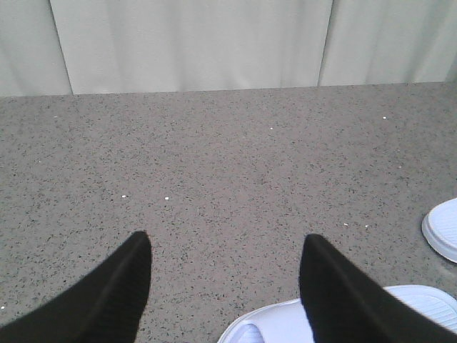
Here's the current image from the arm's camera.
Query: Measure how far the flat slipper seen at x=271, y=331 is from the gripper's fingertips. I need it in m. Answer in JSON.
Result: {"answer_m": 0.209}
